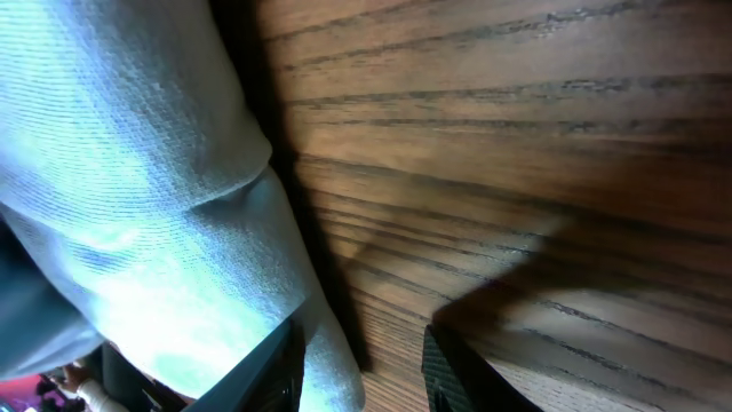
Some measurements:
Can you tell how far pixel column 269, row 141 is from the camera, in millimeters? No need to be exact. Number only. 99
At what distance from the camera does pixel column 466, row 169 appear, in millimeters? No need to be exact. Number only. 69
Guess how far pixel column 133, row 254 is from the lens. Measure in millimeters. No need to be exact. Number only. 85
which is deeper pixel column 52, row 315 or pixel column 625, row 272 pixel column 52, row 315
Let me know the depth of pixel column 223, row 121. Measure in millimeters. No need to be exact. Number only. 75
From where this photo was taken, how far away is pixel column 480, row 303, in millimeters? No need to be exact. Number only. 83
